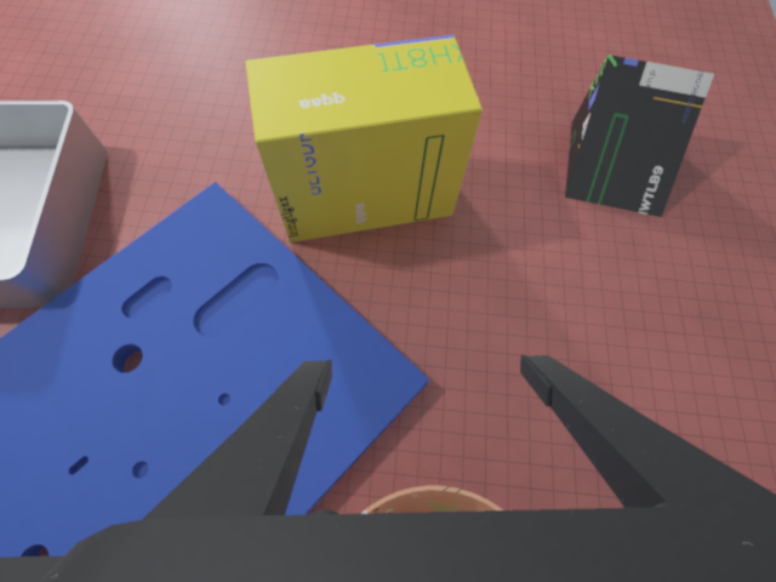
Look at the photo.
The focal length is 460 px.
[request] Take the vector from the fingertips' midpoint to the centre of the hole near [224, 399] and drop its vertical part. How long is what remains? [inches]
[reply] 4 in
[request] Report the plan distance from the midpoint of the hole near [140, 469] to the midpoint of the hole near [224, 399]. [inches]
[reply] 2 in
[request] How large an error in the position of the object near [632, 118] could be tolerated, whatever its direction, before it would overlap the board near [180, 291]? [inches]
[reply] 7 in
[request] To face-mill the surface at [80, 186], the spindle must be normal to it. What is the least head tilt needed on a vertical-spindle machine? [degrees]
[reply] 90°
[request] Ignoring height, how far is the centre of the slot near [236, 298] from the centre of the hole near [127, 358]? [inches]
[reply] 3 in
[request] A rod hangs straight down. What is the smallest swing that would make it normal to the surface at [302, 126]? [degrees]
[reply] 1°
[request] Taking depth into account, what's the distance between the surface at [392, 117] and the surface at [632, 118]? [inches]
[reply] 7 in
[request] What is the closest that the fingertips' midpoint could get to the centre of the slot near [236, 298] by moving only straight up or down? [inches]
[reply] 5 in
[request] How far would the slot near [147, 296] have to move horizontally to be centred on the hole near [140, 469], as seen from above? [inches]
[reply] 4 in
